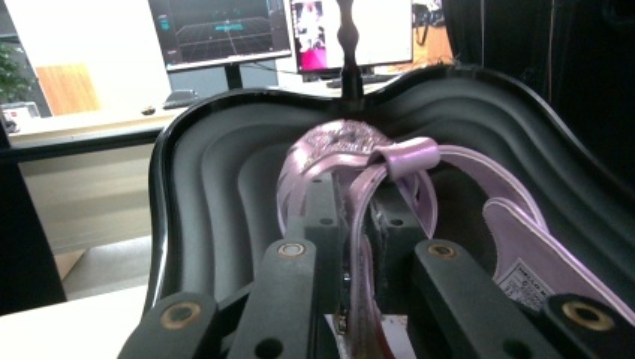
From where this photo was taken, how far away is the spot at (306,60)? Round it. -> 154 centimetres
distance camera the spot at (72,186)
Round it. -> 109 centimetres
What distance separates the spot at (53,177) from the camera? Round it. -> 107 centimetres
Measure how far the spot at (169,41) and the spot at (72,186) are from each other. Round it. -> 74 centimetres
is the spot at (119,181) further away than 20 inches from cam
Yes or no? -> Yes
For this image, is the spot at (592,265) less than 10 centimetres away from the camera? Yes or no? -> No
